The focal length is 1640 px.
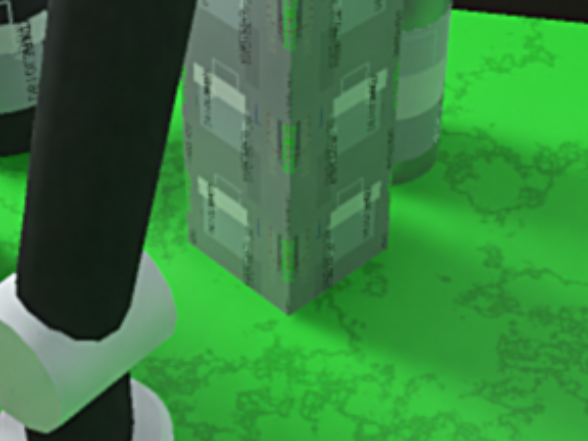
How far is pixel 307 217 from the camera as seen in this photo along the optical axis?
0.718 m

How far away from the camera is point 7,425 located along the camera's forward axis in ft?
2.157

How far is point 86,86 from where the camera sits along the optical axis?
1.585ft

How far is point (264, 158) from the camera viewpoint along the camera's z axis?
0.699 meters

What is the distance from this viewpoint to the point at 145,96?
48.9 cm
